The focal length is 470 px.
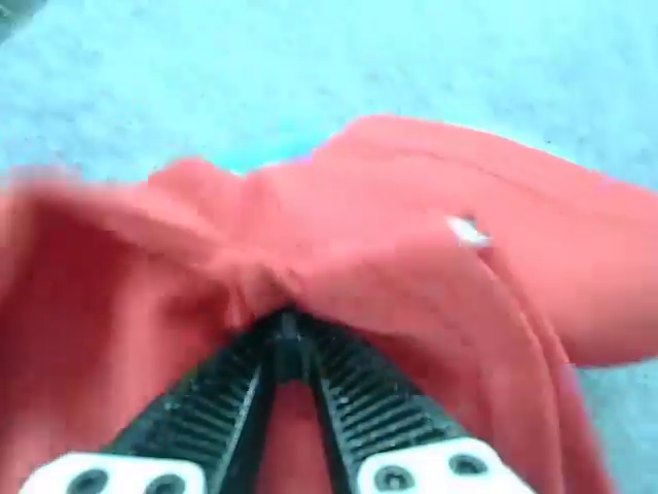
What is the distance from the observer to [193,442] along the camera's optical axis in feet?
0.269

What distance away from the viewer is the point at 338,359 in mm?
106

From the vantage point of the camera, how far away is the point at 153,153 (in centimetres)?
21.7

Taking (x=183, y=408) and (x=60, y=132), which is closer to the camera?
(x=183, y=408)

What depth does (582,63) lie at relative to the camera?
0.713 feet

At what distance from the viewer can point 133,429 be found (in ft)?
0.272

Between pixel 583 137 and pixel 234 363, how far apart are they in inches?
7.30

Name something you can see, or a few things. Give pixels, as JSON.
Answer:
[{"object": "red shirt", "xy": [411, 227]}]

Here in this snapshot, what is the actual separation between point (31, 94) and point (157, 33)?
2.69 inches

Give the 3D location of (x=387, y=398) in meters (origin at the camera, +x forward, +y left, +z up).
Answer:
(0.091, -0.014, -0.030)

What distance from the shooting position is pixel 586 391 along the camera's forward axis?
180 millimetres

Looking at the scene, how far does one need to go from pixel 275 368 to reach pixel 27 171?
172 mm

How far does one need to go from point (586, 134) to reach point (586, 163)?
1.4cm

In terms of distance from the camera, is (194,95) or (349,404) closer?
(349,404)

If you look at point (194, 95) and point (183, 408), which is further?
point (194, 95)

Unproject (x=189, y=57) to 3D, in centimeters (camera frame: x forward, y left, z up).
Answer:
(23.0, 6.3, 9.1)

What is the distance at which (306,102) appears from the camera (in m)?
0.220

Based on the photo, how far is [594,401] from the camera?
0.179 metres
